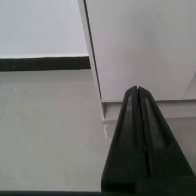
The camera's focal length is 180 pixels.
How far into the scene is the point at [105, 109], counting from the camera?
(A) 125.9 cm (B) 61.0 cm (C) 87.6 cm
(B)
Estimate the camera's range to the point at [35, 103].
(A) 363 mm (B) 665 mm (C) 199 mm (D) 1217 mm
(B)
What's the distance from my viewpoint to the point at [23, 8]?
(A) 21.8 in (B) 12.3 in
(A)
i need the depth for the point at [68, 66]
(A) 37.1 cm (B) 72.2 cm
(B)
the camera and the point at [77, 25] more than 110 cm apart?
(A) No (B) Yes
(A)
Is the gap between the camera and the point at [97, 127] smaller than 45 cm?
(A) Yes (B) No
(B)
